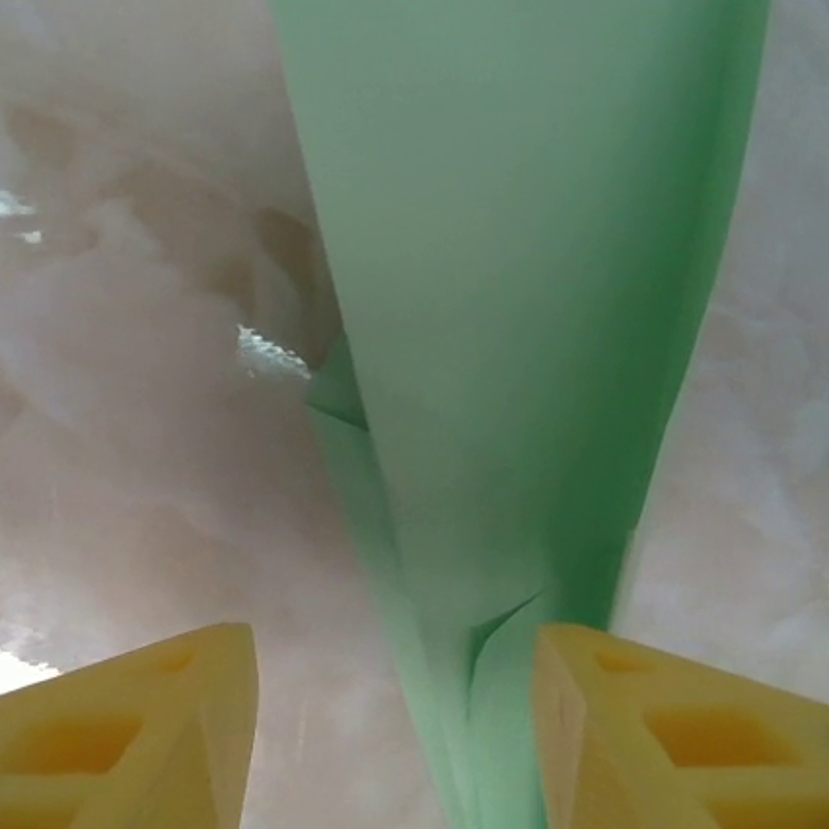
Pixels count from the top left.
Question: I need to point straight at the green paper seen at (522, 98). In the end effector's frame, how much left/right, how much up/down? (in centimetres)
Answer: Right by 2.0cm, then up by 5.9cm.

